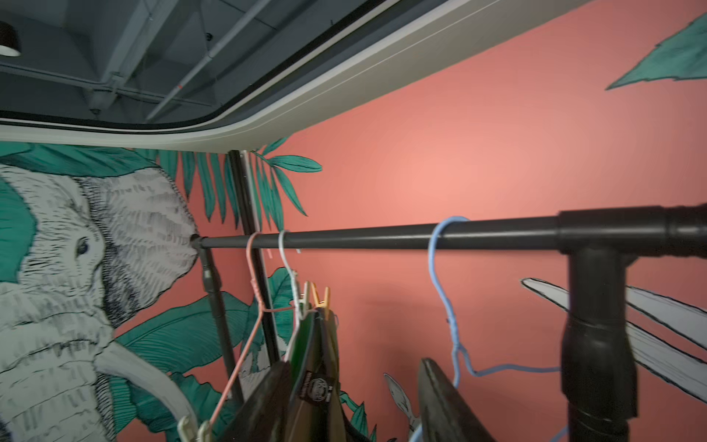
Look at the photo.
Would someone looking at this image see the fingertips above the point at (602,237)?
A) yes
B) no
B) no

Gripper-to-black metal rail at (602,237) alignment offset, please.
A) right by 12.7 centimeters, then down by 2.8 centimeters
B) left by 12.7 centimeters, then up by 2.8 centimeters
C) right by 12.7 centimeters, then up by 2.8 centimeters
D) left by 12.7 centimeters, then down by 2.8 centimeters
C) right by 12.7 centimeters, then up by 2.8 centimeters

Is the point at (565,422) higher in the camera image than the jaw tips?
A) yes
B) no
B) no

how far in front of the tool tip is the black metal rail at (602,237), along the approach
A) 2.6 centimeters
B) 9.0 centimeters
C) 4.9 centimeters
C) 4.9 centimeters

